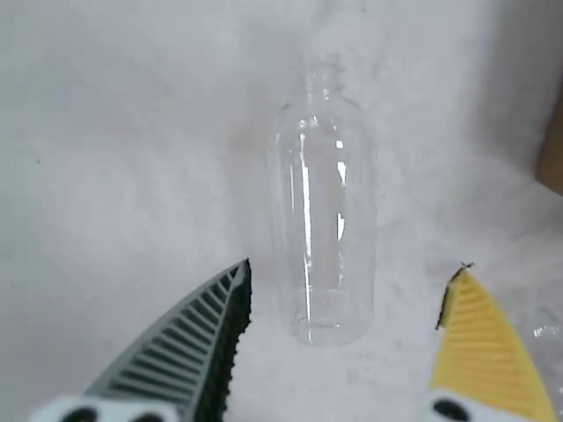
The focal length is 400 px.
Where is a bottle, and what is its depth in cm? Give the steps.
Location: (321, 149)
Edge pixels: (272, 204), (375, 201)
Size in the image = sqrt((375 - 272)^2 + (204 - 201)^2) = 103 px
Actual size ≈ 4.6 cm
Distance from the camera = focal length * actual size / size in the image = 400 * 4.6 / 103 = 17.9 cm
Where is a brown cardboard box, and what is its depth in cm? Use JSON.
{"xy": [550, 163], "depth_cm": 16.3}
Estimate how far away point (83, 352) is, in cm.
21.5
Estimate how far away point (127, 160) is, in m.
0.173
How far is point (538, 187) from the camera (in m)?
0.176
